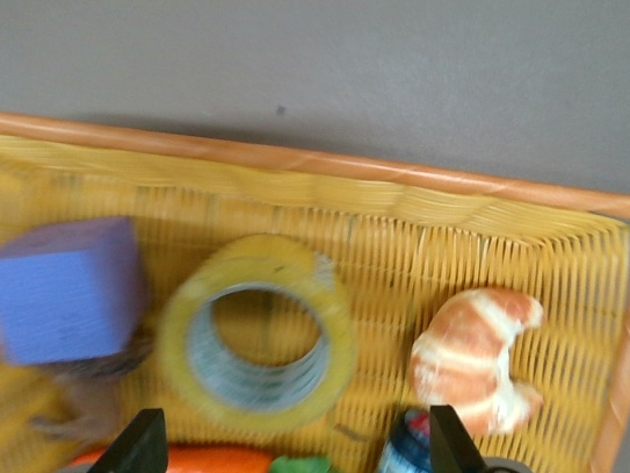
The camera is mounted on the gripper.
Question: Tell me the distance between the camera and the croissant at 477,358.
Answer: It's 25.5 centimeters away.

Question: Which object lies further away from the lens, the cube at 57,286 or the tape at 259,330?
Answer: The tape is the farther one.

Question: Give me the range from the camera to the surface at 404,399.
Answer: I'd say 30.9 centimeters.

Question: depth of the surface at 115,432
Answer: Looks like 30.4 centimeters.

